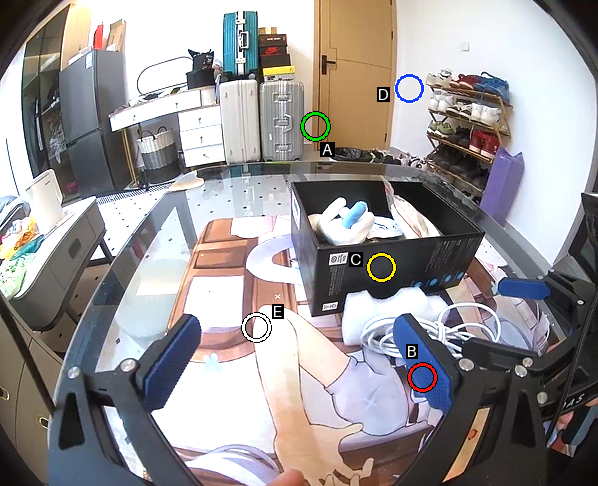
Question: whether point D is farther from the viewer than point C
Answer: yes

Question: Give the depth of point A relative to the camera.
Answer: ~2.121 meters

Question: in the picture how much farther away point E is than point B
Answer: ~0.110 meters

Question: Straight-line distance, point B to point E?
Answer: ~0.139 meters

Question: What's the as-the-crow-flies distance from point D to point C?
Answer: ~2.544 meters

